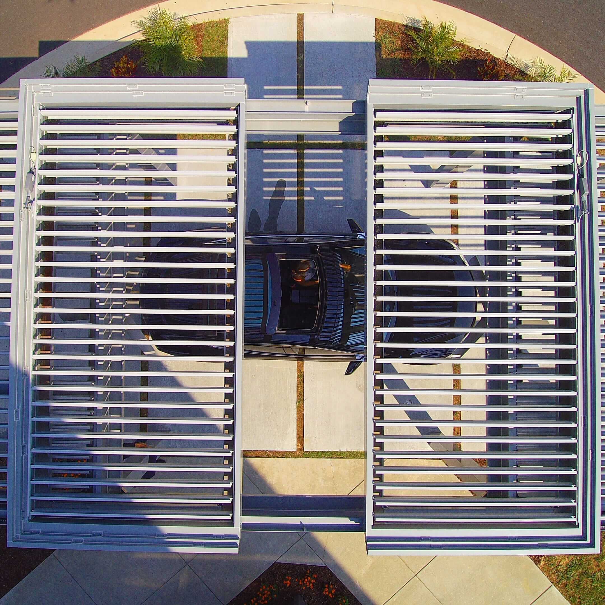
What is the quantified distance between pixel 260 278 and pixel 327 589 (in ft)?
16.7

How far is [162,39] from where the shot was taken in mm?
6254

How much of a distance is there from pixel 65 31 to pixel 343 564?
10388mm

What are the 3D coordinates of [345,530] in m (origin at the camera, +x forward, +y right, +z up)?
(4.05, 0.47, -2.45)

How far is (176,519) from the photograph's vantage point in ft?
13.3

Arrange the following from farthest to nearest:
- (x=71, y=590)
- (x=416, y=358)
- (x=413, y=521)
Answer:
(x=71, y=590) > (x=416, y=358) > (x=413, y=521)

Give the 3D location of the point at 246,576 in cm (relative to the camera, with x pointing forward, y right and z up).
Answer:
(607, -90, -442)

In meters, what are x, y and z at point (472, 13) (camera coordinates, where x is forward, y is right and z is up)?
(6.78, 3.06, 5.22)

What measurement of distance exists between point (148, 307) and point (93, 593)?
15.5ft

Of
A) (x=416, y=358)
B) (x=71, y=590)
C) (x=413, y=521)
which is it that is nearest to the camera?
(x=413, y=521)

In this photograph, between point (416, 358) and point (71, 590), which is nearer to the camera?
point (416, 358)

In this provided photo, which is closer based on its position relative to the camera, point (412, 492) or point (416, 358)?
point (416, 358)

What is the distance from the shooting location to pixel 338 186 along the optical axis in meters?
6.53

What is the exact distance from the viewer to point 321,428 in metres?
6.32

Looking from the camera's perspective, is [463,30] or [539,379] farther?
[463,30]

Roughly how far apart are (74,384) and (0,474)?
7.49 feet

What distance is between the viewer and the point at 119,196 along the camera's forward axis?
576 centimetres

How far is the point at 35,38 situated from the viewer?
6824mm

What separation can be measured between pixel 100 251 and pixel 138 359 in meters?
1.39

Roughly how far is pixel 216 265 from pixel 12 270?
2256mm

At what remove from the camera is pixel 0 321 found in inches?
263

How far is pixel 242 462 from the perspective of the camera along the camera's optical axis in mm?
6453

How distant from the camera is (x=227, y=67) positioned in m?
6.66
